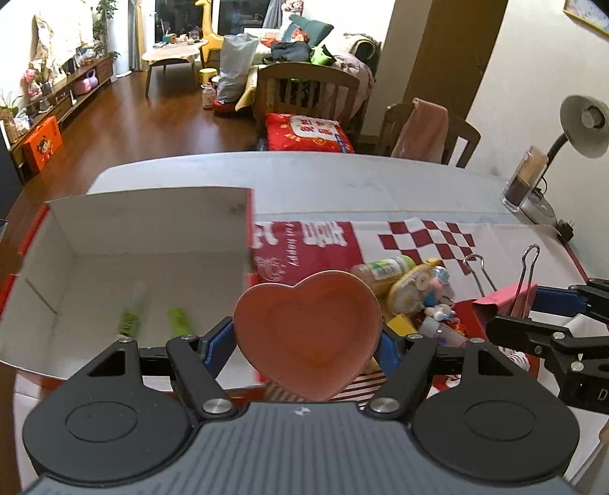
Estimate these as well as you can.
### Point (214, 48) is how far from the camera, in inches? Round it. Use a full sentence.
Point (214, 48) lies at roughly 128 in from the camera.

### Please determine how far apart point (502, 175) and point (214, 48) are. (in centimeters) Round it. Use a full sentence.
As the crow flies, point (502, 175) to point (214, 48) is 415 cm.

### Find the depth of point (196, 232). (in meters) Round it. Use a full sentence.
The camera sees point (196, 232) at a depth of 0.34 m.

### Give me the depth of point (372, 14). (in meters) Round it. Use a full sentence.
From the lens, point (372, 14) is about 1.59 m away.

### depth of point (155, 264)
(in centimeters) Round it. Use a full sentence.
The camera sees point (155, 264) at a depth of 35 cm.

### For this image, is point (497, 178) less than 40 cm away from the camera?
No.

